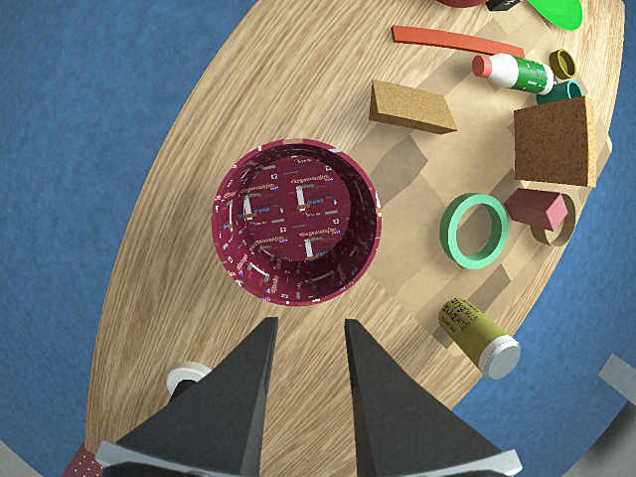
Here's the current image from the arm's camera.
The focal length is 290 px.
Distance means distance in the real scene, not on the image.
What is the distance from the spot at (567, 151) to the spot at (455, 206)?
16.3 cm
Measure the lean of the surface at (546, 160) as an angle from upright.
0 degrees
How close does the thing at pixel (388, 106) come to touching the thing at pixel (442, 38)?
5.8 cm
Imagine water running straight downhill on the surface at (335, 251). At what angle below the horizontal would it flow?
87 degrees
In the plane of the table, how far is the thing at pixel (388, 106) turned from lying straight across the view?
6 degrees
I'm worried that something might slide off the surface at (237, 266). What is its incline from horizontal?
89 degrees
